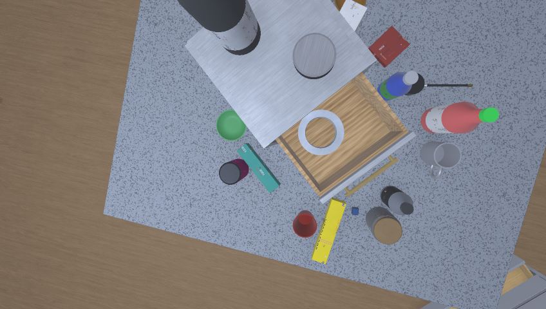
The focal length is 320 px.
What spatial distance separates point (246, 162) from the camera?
977 mm

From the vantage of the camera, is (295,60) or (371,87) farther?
(371,87)

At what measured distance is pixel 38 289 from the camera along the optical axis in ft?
6.428

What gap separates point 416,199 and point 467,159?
18.5 centimetres

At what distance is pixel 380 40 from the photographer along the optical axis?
92.5 centimetres

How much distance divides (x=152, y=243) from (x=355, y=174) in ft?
5.048

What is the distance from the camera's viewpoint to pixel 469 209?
954 millimetres

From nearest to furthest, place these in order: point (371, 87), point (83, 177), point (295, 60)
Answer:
point (295, 60) → point (371, 87) → point (83, 177)

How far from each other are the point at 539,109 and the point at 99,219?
210.1 cm

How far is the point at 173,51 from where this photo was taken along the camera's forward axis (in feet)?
3.367

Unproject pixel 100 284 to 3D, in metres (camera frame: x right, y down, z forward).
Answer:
(-1.034, 0.779, 1.908)

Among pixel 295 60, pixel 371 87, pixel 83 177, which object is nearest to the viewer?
pixel 295 60

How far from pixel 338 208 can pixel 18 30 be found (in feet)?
6.908

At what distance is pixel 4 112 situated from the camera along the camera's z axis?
1.905 metres

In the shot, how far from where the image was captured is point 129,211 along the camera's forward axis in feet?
3.550

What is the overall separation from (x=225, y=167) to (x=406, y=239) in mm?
598

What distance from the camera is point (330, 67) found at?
24.36 inches

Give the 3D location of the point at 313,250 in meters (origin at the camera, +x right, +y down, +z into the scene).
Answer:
(0.129, 0.301, 1.002)

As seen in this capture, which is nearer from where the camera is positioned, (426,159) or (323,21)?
(323,21)

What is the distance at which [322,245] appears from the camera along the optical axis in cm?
97.3

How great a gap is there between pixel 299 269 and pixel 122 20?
1704mm

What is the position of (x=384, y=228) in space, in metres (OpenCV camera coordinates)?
(0.303, 0.202, 0.863)

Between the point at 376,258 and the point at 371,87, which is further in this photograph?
the point at 376,258
